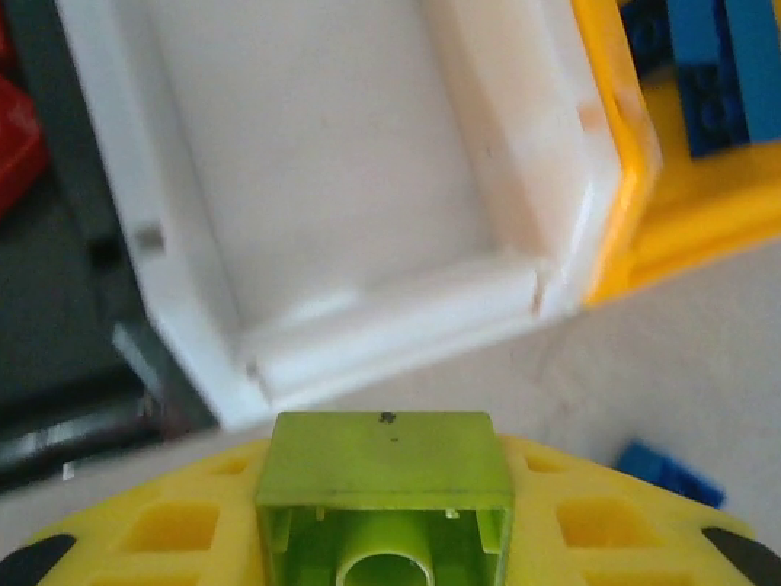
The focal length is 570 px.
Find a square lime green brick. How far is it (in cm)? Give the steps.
Location: (383, 506)
Opposite edges: (258, 507), (512, 507)
Size in pixels = 512 − 258 = 254 px
Physical size ≈ 3.0 cm
Depth = focal length × physical size / size in pixels = 570 × 3.0 / 254 = 6.7 cm
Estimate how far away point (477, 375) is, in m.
0.219
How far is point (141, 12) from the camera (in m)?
0.187
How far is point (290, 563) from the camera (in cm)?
6.9
